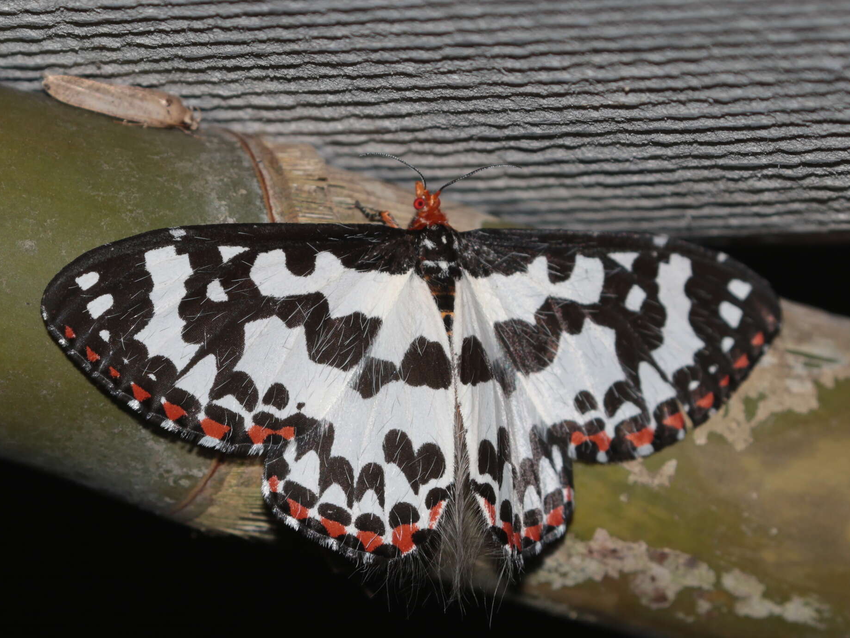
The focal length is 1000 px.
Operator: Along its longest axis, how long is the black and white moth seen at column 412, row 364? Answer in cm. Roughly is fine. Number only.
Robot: 6
